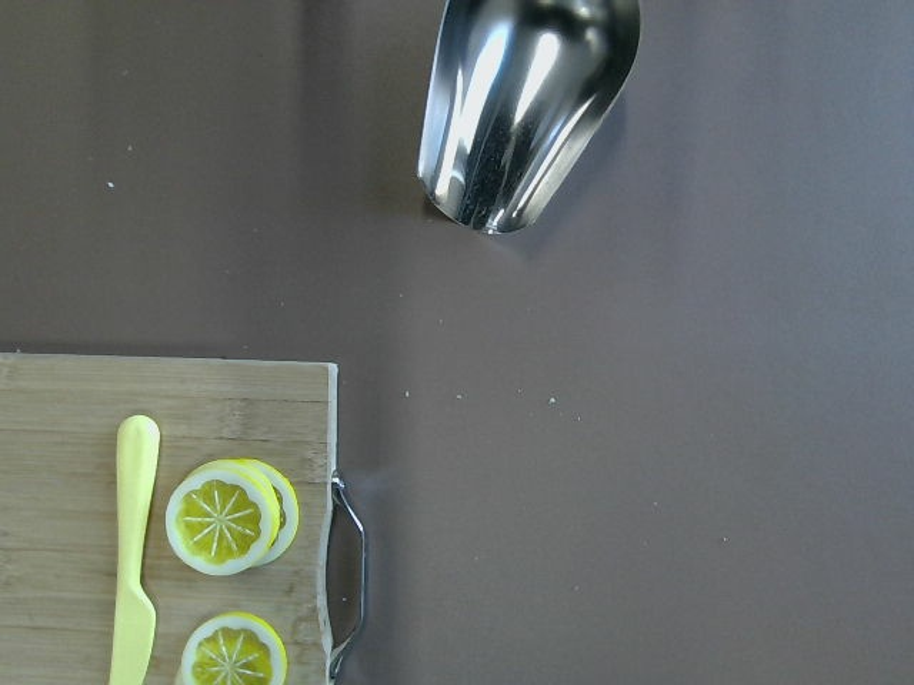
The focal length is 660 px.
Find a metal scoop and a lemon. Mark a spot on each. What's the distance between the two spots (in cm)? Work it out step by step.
Metal scoop: at (529, 72), depth: about 33.8 cm
Lemon: at (236, 648), depth: about 35.7 cm
Difference in the image plane: about 34.3 cm
Depth difference = 35.7 - 33.8 = 1.9 cm
Distance = sqrt(difference in the image plane^2 + depth difference^2) = sqrt(34.3^2 + 1.9^2) = 34.4 cm
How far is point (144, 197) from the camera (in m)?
0.375
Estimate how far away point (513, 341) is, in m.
0.368
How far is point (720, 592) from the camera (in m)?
0.366
